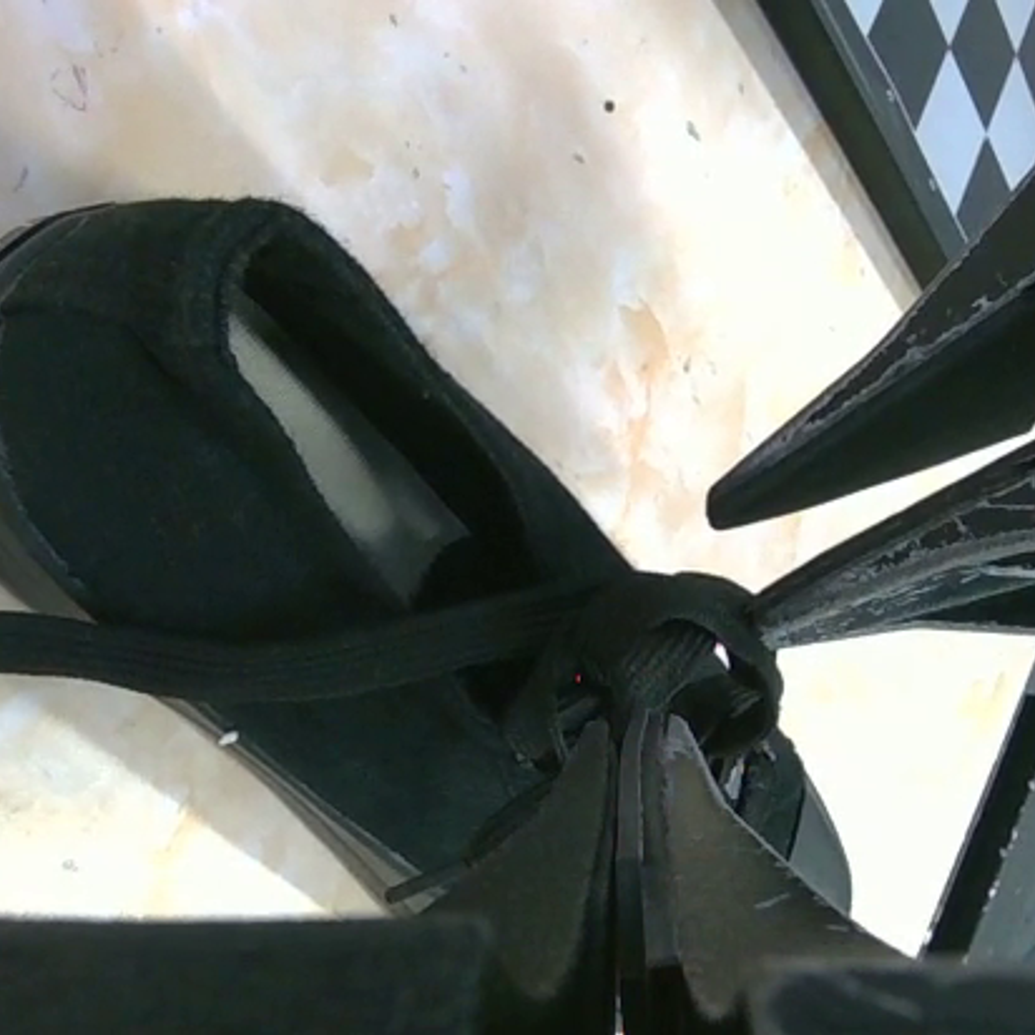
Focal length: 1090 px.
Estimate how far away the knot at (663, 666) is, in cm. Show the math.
Real size ≈ 4.0 cm
Edges: (533, 672), (774, 661)
Apparent size = √((774 - 533)² + (672 - 661)²) = 241 px
Distance = focal length · real size / apparent size = 1090 · 4.0 / 241 = 18.1 cm
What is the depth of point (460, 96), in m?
0.227
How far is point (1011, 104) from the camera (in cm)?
37.3
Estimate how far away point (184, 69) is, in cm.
18.4
